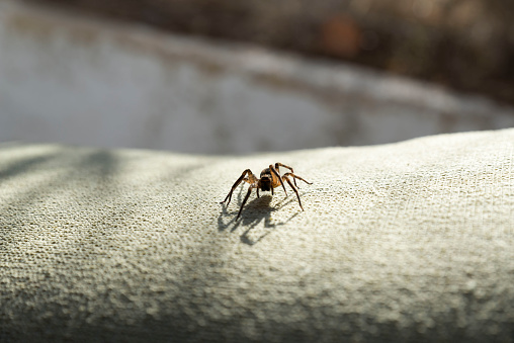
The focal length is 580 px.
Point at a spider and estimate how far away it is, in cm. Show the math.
Pixel: (266, 182)
Edges: (220, 202), (311, 182)
Apparent span = sqrt((311 - 220)^2 + (202 - 182)^2) = 93 px
Actual span ≈ 2.6 cm
Distance from the camera = focal length * actual span / apparent span = 580 * 2.6 / 93 = 16.2 cm
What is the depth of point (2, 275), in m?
0.138
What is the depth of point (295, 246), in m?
0.134
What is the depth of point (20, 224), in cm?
15.5
